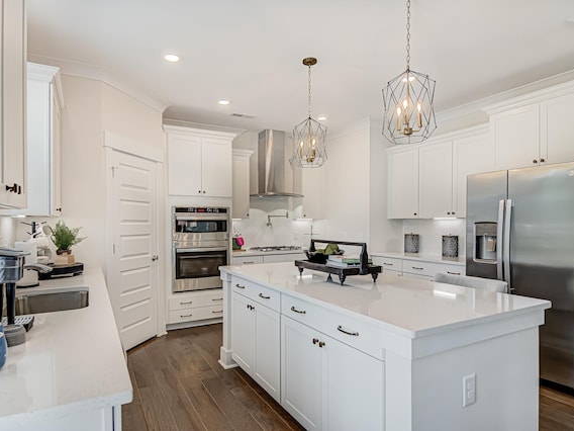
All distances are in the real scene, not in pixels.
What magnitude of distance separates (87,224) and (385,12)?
9.94 feet

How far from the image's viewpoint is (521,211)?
310 centimetres

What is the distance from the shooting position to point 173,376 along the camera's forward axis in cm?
303

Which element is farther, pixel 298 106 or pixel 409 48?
pixel 298 106

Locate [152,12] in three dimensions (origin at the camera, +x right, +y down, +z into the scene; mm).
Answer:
(-912, -1367, 2399)

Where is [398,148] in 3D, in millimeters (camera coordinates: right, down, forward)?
(1530, -924, 5014)

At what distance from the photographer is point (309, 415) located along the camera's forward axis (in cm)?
212

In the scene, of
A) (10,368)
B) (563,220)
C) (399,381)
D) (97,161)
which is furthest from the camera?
(97,161)

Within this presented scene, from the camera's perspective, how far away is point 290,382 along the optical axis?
2325 millimetres

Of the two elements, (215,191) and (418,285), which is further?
(215,191)

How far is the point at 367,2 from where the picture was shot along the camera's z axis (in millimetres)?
2347

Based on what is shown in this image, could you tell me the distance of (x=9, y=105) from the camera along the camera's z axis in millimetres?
1081

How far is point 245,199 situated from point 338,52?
2.72 m

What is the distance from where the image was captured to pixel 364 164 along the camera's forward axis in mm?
5142

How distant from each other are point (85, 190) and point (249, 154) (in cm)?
252

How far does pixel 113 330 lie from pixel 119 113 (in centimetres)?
279

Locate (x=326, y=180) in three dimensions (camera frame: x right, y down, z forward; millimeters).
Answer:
(646, -569, 5911)

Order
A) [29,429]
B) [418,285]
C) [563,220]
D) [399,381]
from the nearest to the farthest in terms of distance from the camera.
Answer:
[29,429], [399,381], [418,285], [563,220]

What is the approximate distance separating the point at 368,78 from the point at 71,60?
274 cm

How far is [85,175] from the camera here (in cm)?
328

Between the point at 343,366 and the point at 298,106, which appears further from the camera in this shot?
the point at 298,106

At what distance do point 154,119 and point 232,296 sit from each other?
2338mm

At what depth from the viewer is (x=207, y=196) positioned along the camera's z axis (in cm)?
467
